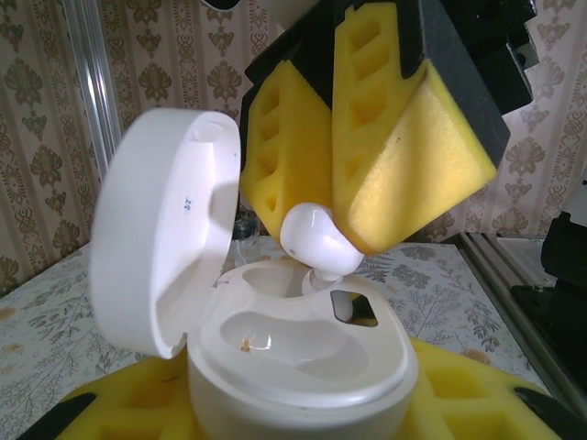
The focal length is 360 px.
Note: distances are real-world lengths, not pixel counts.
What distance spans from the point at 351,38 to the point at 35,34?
27.81 inches

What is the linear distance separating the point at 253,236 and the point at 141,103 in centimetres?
41.1

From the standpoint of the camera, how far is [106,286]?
49 millimetres

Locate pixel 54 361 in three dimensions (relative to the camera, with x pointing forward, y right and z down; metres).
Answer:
(0.400, -0.274, 0.160)

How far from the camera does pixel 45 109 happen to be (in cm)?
60.4

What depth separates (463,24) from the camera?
0.11 m

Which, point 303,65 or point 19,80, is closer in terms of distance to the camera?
point 303,65

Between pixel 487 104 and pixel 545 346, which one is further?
pixel 545 346

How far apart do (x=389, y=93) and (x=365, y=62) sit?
16mm

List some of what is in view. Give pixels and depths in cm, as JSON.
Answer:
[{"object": "white charging case", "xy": [303, 357], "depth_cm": 5.9}]

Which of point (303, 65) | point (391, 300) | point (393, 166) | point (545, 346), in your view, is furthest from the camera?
point (391, 300)

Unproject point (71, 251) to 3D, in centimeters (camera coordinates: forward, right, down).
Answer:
(67.7, -42.9, 5.9)

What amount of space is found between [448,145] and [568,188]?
2.502 feet

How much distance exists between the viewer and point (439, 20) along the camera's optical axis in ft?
0.27

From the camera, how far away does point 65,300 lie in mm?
512

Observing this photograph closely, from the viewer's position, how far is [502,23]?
0.353 feet

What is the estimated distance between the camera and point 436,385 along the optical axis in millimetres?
65

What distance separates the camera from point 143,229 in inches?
1.87
